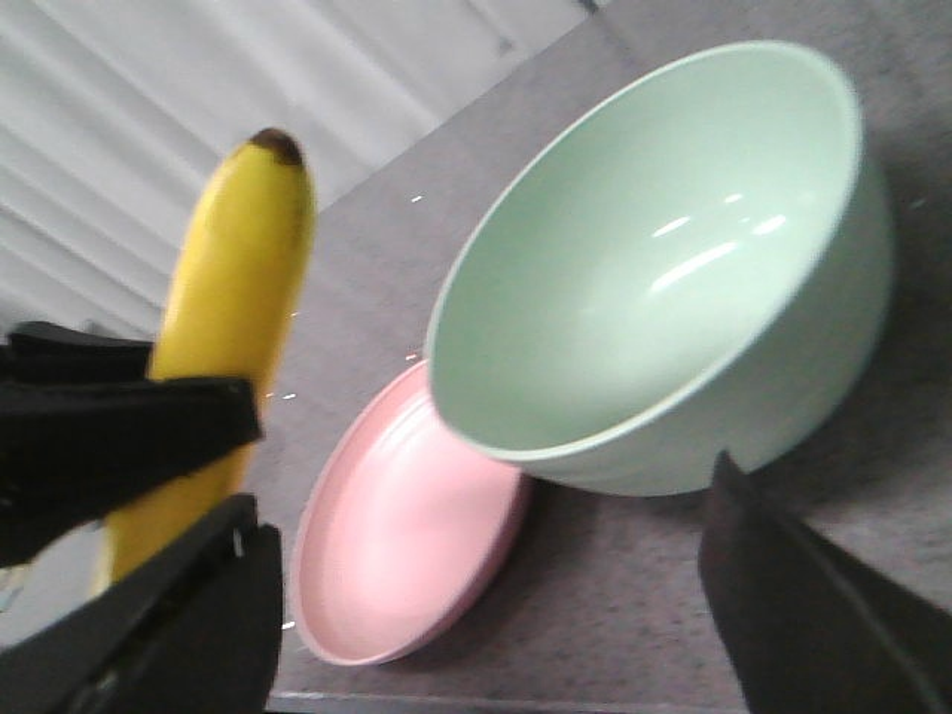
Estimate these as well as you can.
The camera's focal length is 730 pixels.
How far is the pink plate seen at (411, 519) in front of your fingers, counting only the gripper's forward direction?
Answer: 0.274 m in the pointing direction.
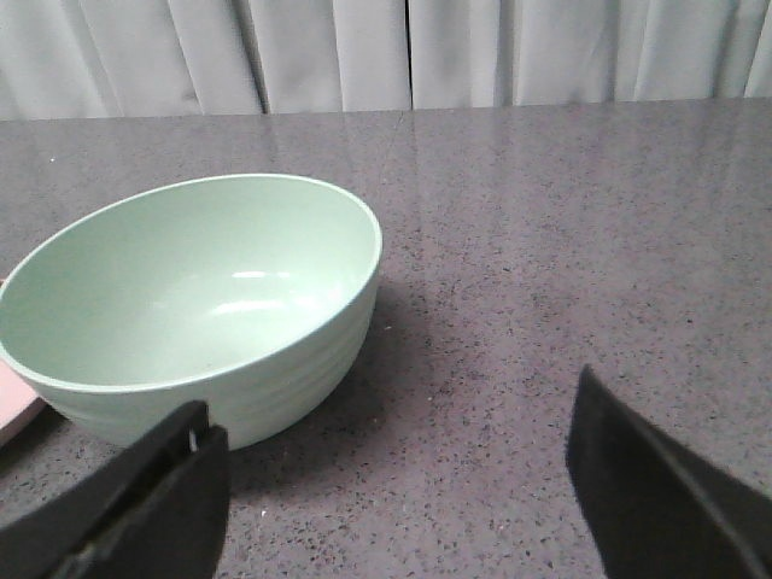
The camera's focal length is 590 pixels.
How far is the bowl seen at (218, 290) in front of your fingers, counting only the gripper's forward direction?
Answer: 0.279 m in the pointing direction.
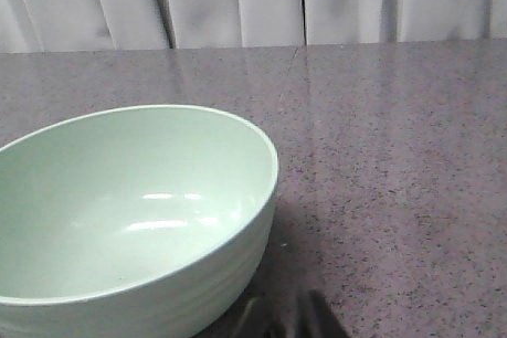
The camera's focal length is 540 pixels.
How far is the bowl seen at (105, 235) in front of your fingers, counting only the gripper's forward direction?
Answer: 0.261 m in the pointing direction.
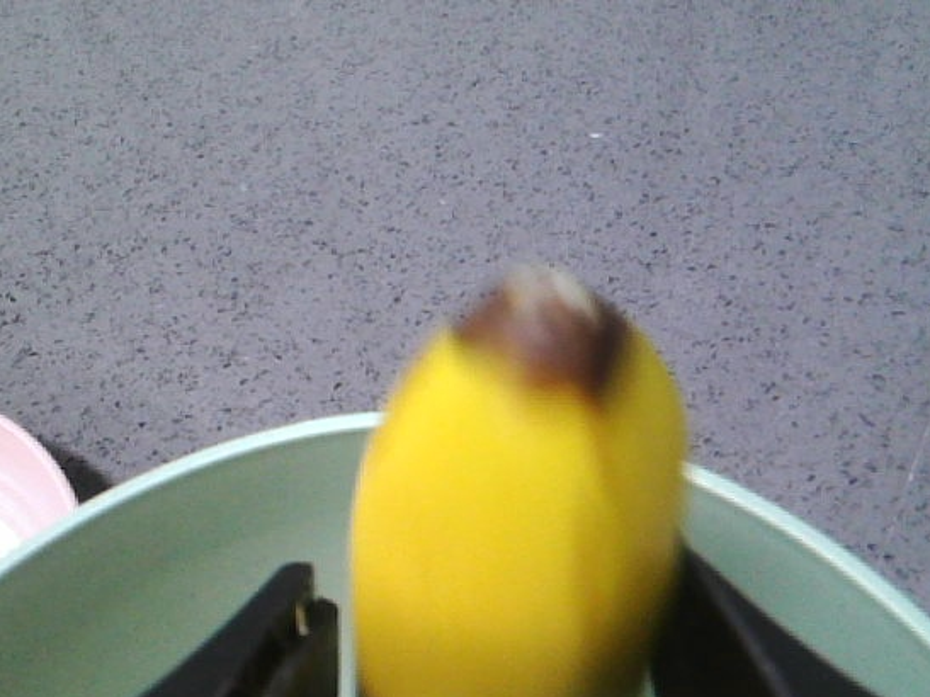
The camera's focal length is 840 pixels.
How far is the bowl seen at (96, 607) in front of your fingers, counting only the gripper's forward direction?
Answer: 0.035 m in the pointing direction.
